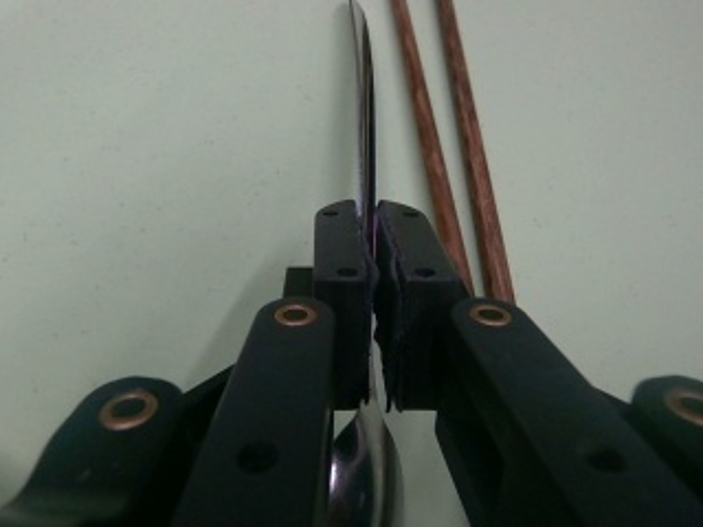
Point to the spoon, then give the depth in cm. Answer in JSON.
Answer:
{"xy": [361, 132], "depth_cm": 14.3}

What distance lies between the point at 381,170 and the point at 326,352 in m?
0.08

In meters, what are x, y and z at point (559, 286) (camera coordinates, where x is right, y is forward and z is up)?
(0.057, 0.133, -0.006)

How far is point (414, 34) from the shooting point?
16.1 cm

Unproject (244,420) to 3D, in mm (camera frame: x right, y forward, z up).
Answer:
(-13, 57, -19)

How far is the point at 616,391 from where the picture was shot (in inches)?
4.85

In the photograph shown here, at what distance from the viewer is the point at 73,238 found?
0.12 m

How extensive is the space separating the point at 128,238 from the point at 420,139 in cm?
8.8

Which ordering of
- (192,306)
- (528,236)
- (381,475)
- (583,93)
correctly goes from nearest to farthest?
(381,475) → (192,306) → (528,236) → (583,93)

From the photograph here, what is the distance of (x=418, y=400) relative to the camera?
0.286ft

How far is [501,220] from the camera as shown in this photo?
13.9cm

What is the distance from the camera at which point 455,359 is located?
75 mm

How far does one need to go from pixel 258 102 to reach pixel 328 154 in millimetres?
28

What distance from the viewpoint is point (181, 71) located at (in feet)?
0.47

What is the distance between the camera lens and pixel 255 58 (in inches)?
5.93

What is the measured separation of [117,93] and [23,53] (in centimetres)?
3.2

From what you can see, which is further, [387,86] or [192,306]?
[387,86]
